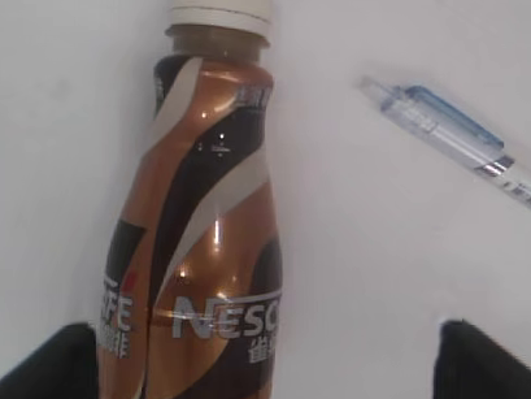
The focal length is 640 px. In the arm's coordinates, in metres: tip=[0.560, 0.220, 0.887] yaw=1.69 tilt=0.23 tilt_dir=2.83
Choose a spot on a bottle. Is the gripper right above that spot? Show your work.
Bottle: pixel (204, 286)
Where the gripper would land: (241, 271)
Gap right in the picture ≈ -0.011 m
Gap up in the picture ≈ -0.004 m
Picture right, in the arm's axes = (cos(yaw), sin(yaw)) = (cos(1.69), sin(1.69)) = (-0.119, 0.993)
Picture up, in the arm's axes = (-sin(yaw), cos(yaw)) = (-0.993, -0.119)
Move = gap right × picture right + gap up × picture up = -0.011 × (-0.119, 0.993) + (-0.004) × (-0.993, -0.119) = (0.005, -0.010) m
Goal = tip + move = (0.560, 0.220) + (0.005, -0.010) = (0.565, 0.210) m
Distance to move = √(0.005² + (-0.010)²) = 0.011 m
Lined up (within 0.02 m)? 0.011 < 0.02, so yes
